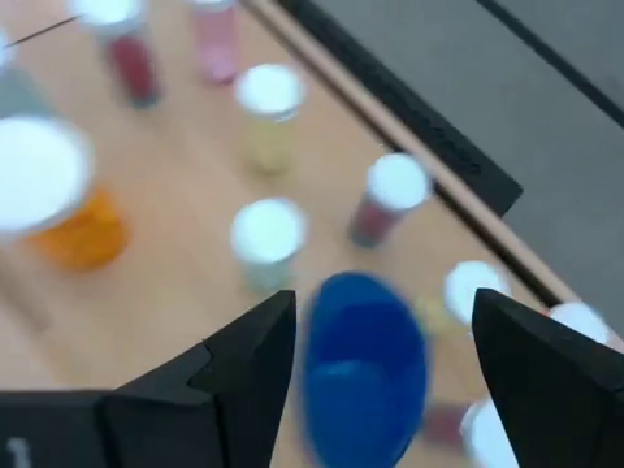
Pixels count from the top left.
Question: Describe the move, relative to the hand, that would put the fingertips at the blue-capped bottle at pixel 365,364.
(1) left 5 mm, up 26 mm and forward 10 mm
(2) left 5 mm, down 26 mm and forward 10 mm
Answer: 2

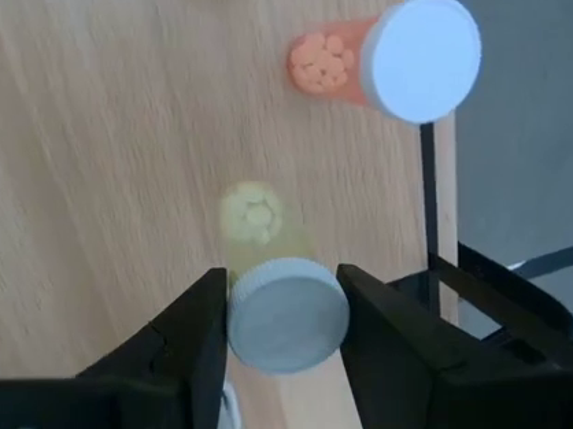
Question: Describe the move, relative to the hand, that would put the fingertips at the shelf board at pixel 65,167.
(1) right 65 mm, up 19 mm and forward 42 mm
(2) left 65 mm, up 19 mm and forward 42 mm
Answer: 2

